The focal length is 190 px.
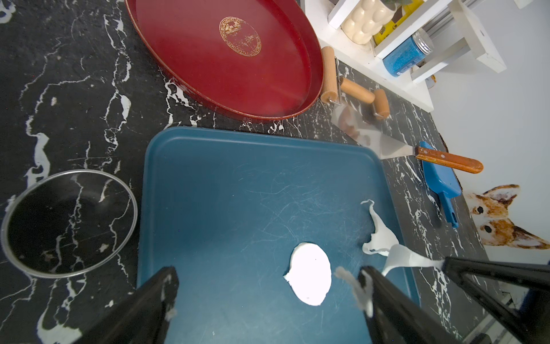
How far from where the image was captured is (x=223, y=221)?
0.208 metres

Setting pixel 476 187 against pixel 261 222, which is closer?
pixel 261 222

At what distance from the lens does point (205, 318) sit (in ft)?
0.578

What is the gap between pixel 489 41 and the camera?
1.450ft

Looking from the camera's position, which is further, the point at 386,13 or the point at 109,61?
the point at 386,13

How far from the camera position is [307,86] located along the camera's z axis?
1.129ft

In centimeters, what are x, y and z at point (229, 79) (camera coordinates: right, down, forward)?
(-5.7, -11.8, 27.2)

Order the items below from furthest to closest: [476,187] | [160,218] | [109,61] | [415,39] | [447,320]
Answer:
[476,187], [415,39], [447,320], [109,61], [160,218]

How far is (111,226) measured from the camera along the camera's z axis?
0.169 m

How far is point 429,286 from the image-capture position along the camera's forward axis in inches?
13.38

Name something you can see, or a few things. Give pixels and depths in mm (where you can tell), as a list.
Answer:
- dough (383, 238): 305 mm
- metal ring cutter (68, 223)

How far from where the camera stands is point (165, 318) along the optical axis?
8.4cm

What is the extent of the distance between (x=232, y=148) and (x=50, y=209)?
0.164 metres

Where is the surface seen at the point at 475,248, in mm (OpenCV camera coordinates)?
(488, 179, 454)

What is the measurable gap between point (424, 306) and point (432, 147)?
14.78 inches

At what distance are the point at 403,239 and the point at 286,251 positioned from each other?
22.6 centimetres

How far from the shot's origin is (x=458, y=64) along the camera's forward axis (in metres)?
0.565

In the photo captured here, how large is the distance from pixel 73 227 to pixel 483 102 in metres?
0.854
